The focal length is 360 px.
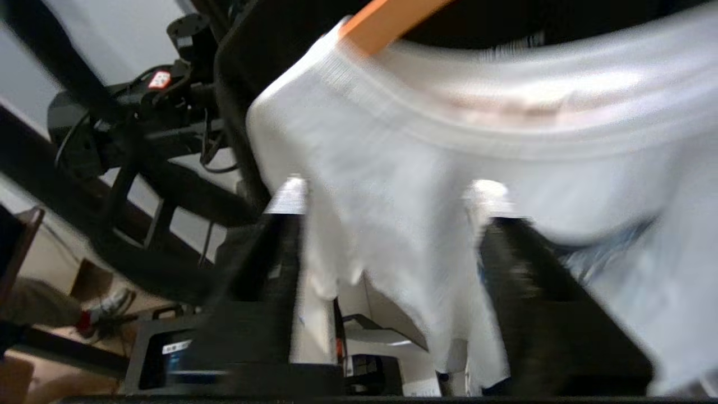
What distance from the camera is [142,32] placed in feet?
4.32

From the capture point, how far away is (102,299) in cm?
144.6

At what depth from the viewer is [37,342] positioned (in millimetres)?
953

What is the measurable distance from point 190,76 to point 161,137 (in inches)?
4.41

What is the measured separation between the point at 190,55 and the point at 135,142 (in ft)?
0.56

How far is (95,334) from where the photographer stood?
1.37m

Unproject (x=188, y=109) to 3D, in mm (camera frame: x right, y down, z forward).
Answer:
(-237, -125, 494)

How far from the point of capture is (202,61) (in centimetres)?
45.0

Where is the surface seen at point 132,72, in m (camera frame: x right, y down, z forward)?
(-0.888, -0.499, 1.399)

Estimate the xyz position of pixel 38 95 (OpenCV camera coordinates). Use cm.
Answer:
(-92.4, -30.1, 103.2)

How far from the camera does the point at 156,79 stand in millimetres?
474

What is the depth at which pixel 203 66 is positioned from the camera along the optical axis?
1.502ft

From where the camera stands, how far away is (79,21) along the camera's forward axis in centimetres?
125.1

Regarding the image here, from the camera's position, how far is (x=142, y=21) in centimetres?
129.3
